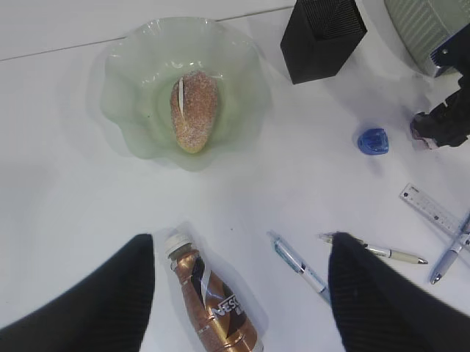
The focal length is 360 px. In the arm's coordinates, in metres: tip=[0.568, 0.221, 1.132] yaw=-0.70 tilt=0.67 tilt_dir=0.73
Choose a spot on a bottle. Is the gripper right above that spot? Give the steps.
Bottle: at (224, 328)
Spot straight below the gripper: (207, 268)
Gap right in the picture ≈ 0.020 m
Gap up in the picture ≈ -0.061 m
Picture right, in the arm's axes = (cos(yaw), sin(yaw)) = (cos(-0.70), sin(-0.70)) = (0.765, -0.644)
Picture up, in the arm's axes = (-sin(yaw), cos(yaw)) = (0.644, 0.765)
Move = gap right × picture right + gap up × picture up = 0.020 × (0.765, -0.644) + (-0.061) × (0.644, 0.765) = (-0.024, -0.060) m
Target = tip + move = (0.568, 0.221) + (-0.024, -0.060) = (0.544, 0.161) m
Length of the move = √((-0.024)² + (-0.060)²) = 0.065 m
Lined up (within 0.02 m)? 0.065 ≥ 0.02, so no
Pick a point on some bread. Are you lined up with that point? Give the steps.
Bread: at (193, 117)
Spot straight below the gripper: (207, 268)
Gap right in the picture ≈ -0.024 m
Gap up in the picture ≈ 0.181 m
Picture right, in the arm's axes = (cos(yaw), sin(yaw)) = (cos(-0.70), sin(-0.70)) = (0.765, -0.644)
Picture up, in the arm's axes = (-sin(yaw), cos(yaw)) = (0.644, 0.765)
Move = gap right × picture right + gap up × picture up = -0.024 × (0.765, -0.644) + 0.181 × (0.644, 0.765) = (0.098, 0.154) m
Target = tip + move = (0.568, 0.221) + (0.098, 0.154) = (0.666, 0.375) m
Length of the move = √(0.098² + 0.154²) = 0.183 m
Lined up (within 0.02 m)? 0.183 ≥ 0.02, so no
